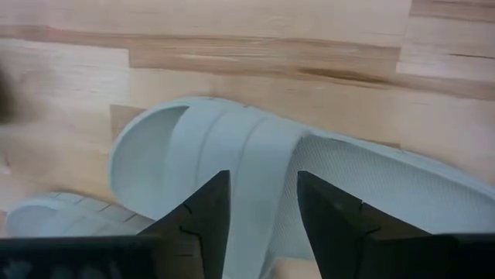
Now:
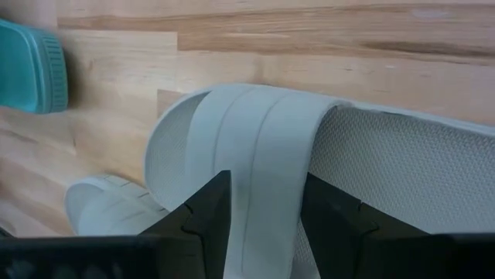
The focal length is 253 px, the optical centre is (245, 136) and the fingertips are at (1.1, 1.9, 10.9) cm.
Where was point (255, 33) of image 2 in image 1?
[209, 56]
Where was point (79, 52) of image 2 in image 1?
[5, 63]
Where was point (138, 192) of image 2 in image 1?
[98, 207]
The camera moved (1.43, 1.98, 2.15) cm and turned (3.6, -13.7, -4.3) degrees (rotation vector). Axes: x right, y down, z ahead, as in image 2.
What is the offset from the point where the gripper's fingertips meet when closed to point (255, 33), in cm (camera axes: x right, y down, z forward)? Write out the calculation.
In image 1: (209, 56)
Lens distortion: small
With the camera's turn undone = (209, 56) rotated by (-3.6, 13.7, 4.3) degrees = (275, 73)
Disparity in y = 73 - 33 = 40 px
Pixels from centre = 73 - 136 = -63 px
Depth = (focal length · move down - pixels from centre · move ahead) / disparity = (253 · 1.98 - (-63) · 2.15) / 40 = (500.94 - (-135.45)) / 40 = 636.39 / 40 = 15.9 cm
Right of the camera = (x - centre x) · depth / focal length = (255 - 245) · 15.9 / 253 = 0.6 cm
Down from the camera = (y - centre y) · depth / focal length = (33 - 136) · 15.9 / 253 = -6.5 cm
Offset = (right, down, depth) - fingertips = (0.6, -6.5, 15.9) - (1.1, 1.9, 10.9) = (-0.5, -8.4, 5.0) cm
Between the fingers? no
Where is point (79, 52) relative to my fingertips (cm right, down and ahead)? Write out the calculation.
In image 1: (5, 63)
Lens distortion: small
With the camera's turn undone = (5, 63) rotated by (-3.6, 13.7, 4.3) degrees = (107, 78)
Disparity in x = 107 - 79 = 28 px
Pixels from centre = 107 - 245 = -138 px
Depth = (focal length · move right - pixels from centre · move ahead) / disparity = (253 · 1.43 - (-138) · 2.15) / 28 = (361.79 - (-296.7)) / 28 = 658.49 / 28 = 23.5 cm
Right of the camera ≈ -15.7 cm
Down from the camera ≈ -7.9 cm
Offset = (right, down, depth) - fingertips = (-15.7, -7.9, 23.5) - (1.1, 1.9, 10.9) = (-16.8, -9.8, 12.6) cm
Between the fingers? no
